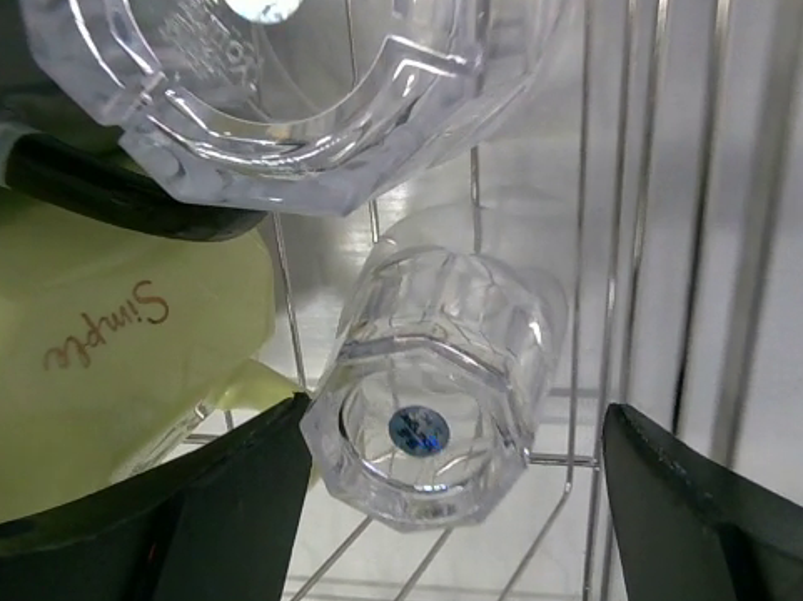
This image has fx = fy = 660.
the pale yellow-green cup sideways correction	7.3 centimeters to the left
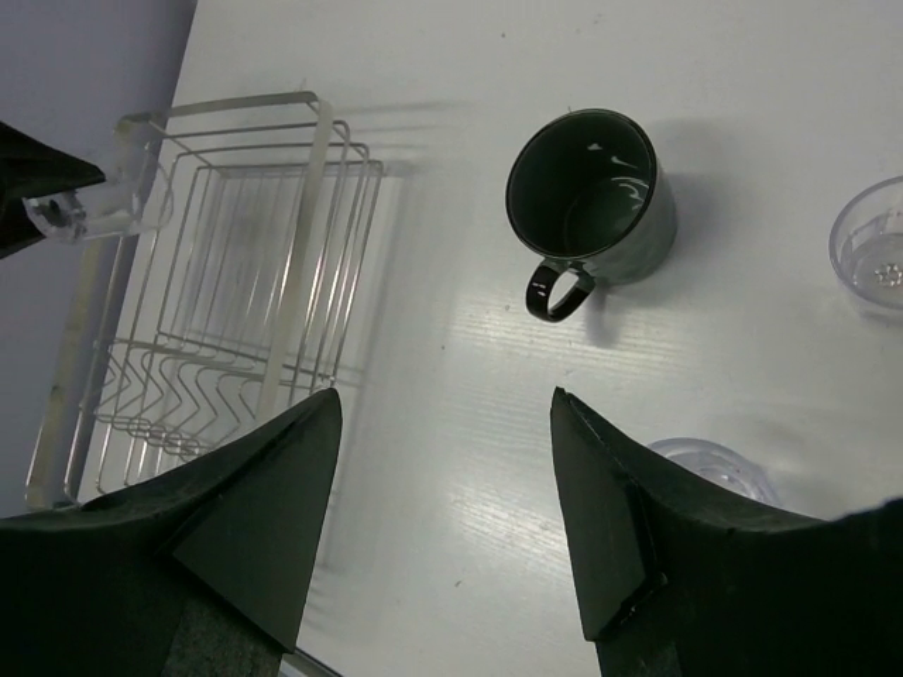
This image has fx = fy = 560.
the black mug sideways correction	9.4 centimeters to the right
